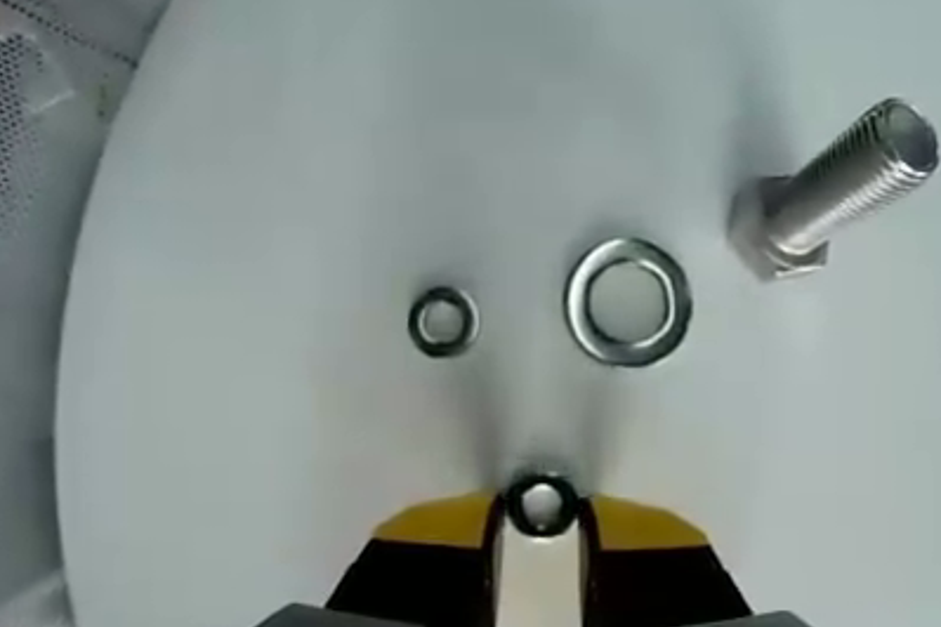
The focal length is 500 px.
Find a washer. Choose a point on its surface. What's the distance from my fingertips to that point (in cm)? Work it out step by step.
Where the fingertips would meet: at (532, 509), depth ≈ 12.5 cm
Washer: at (637, 253), depth ≈ 13.4 cm
Ahead = object depth - fingertip depth = 13.4 - 12.5 = 0.9 cm
Right of the fingertips ≈ 2.9 cm
Down from the fingertips ≈ -6.9 cm
Distance = sqrt(ahead^2 + right^2 + down^2) = sqrt(0.9^2 + 2.9^2 + (-6.9)^2) = 7.5 cm
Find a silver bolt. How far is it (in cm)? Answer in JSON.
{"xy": [786, 218], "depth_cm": 11.5}
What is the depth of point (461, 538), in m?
0.080
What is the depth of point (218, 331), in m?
0.132
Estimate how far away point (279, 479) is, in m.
0.122
